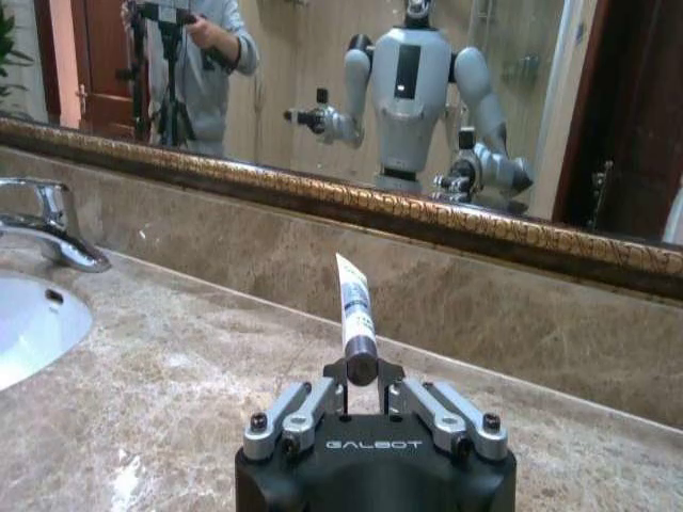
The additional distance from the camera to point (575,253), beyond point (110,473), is 13 cm.
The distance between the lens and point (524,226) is 45 cm.
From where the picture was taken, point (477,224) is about 48 cm away.
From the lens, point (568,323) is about 48 cm away.
